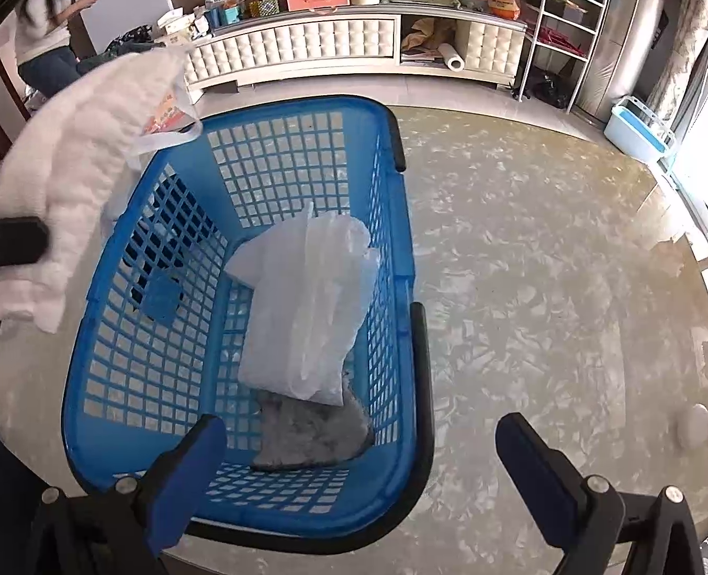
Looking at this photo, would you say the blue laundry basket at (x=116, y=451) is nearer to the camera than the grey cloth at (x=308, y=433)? yes
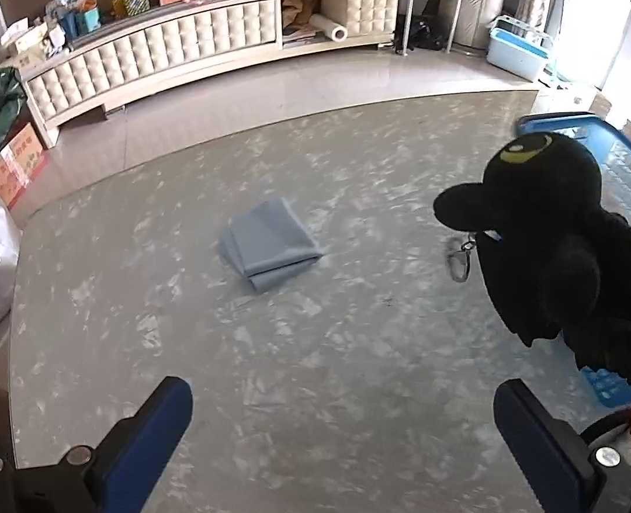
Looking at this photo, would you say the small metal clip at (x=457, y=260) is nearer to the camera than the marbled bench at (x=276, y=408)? no
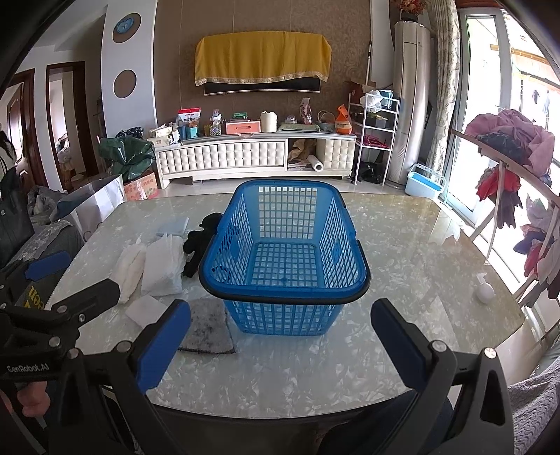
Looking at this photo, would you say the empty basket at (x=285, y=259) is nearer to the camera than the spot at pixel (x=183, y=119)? yes
